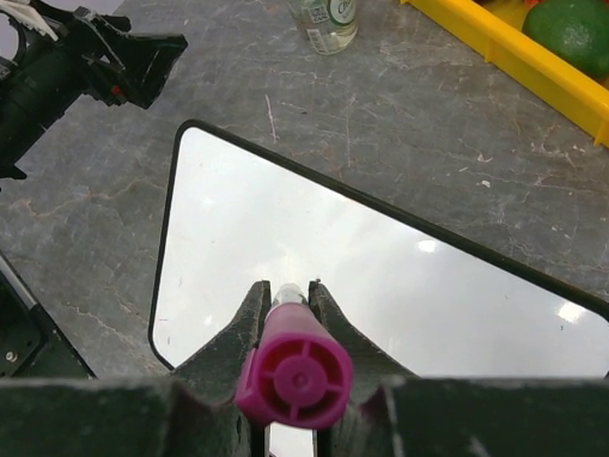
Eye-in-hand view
> Please report the distance between the lens and the surface at <275, 81>. Give it in cm. Reply in plain English.
It's 52.1cm away.
> How far do you reckon the surface at <275, 207> is from the surface at <61, 306> in cm? Reply in plain English.
Close to 32.4cm.
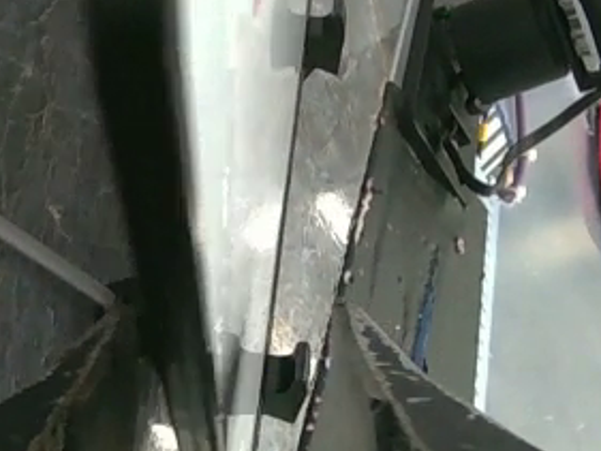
> Please report the distance between the lens and the surface at <433, 434>. Give it in cm. Reply in plain English.
It's 8.8cm away.
> How far do you reckon the surface at <420, 69> is from the surface at <362, 65> in cm? Reply in plain English.
Close to 5.1cm.
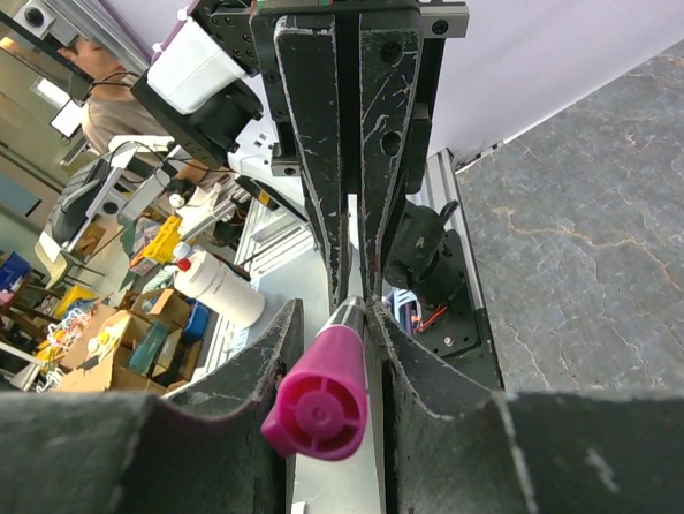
> Please report the distance between the lens and the surface at <227, 354>. Give it in cm. Reply in plain English.
It's 88.2cm away.
> How far do you reckon the surface at <616, 168> is from the surface at <227, 354> in cm? Reply in plain English.
Close to 71.8cm.
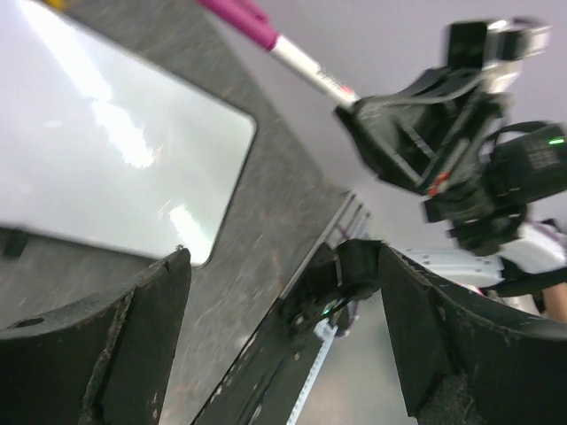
> Please report the distance between the lens and the surface at <15, 95>. Give it in cm. Reply in plain English.
It's 31.0cm away.
> How far do you reckon the surface at <247, 219> is from the surface at <550, 127> in cm? Reply in plain English.
Close to 41.6cm.
